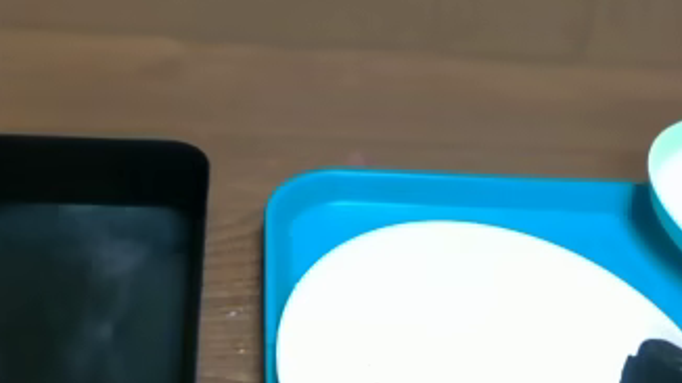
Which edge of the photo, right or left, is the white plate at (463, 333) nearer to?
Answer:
right
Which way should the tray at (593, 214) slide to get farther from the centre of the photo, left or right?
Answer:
right
